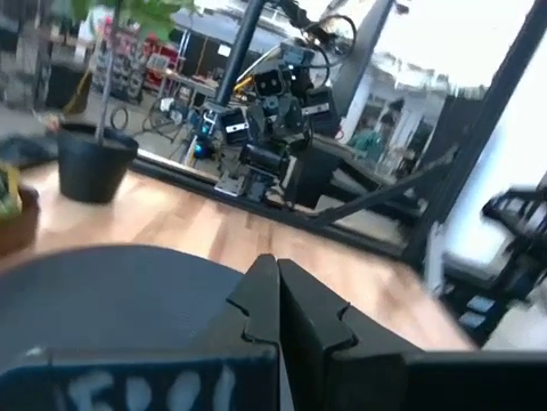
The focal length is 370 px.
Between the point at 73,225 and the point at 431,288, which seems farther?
the point at 431,288

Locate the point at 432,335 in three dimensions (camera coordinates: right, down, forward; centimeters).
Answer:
(18.5, 15.2, 44.2)

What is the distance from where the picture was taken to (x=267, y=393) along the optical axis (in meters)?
0.04

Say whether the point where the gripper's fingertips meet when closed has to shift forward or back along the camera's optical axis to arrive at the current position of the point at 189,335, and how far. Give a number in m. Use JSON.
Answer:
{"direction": "forward", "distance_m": 0.190}

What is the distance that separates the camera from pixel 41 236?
347mm

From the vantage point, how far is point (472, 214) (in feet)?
2.61

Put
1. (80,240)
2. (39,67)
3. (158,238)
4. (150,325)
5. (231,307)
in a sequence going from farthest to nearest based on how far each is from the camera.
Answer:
(39,67) → (158,238) → (80,240) → (150,325) → (231,307)

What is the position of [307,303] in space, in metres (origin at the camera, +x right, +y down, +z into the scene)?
(0.007, 0.020, 0.078)

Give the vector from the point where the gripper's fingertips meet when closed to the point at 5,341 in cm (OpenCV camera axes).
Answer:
(-18.4, 7.2, 12.4)

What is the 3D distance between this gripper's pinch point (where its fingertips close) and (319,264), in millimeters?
400

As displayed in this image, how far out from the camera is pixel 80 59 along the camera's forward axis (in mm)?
3097

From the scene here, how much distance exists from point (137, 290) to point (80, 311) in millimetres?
54

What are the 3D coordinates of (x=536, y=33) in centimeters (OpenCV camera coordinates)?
(41.1, -26.9, 60.7)

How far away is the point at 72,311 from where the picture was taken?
10.94 inches

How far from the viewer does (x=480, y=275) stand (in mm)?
722

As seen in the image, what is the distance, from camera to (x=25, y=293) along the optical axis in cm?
27.6

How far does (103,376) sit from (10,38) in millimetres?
3831

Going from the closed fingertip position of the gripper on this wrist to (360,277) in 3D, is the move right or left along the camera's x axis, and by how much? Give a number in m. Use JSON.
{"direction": "right", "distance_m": 0.115}

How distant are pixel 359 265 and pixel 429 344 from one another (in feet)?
0.48

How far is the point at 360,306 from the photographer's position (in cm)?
44.4

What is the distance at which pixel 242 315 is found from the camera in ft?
0.23

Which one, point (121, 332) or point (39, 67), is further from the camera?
point (39, 67)

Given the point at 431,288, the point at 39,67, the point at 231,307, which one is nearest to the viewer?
the point at 231,307

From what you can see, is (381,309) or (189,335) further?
(381,309)

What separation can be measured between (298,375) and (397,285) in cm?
47.9

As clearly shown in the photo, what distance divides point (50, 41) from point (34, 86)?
15.96 inches

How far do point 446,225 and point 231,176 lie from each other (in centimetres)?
43.1
